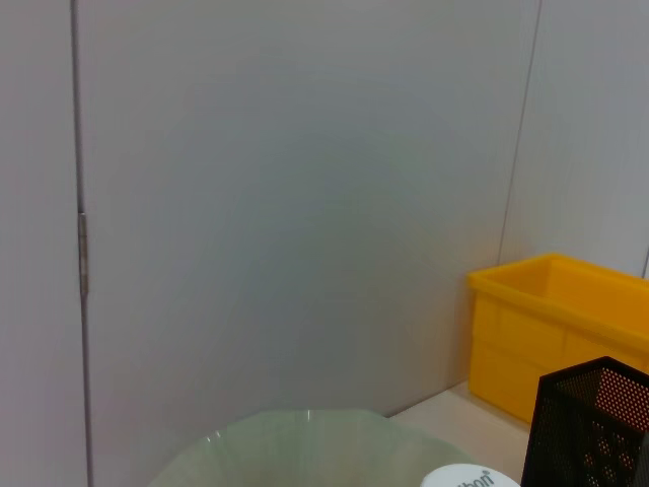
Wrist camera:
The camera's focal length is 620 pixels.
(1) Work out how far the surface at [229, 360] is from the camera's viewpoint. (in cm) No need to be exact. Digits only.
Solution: 42
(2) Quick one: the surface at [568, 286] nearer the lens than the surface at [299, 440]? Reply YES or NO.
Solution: NO
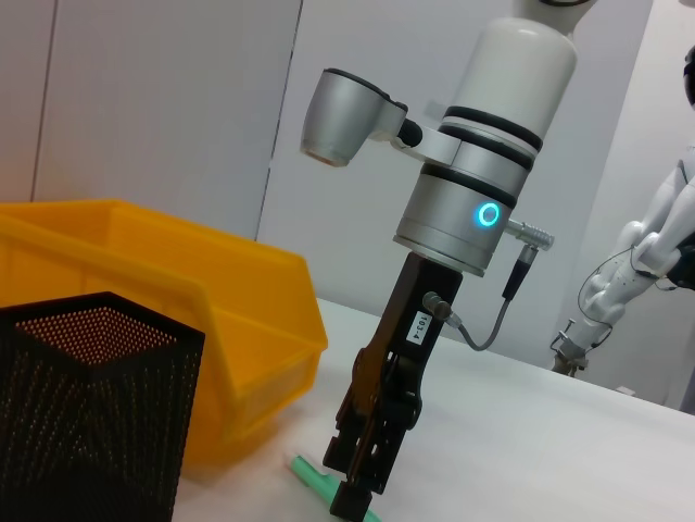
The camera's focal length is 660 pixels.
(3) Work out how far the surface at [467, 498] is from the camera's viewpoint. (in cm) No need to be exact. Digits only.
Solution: 45
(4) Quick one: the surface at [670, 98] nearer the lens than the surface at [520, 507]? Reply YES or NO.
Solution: NO
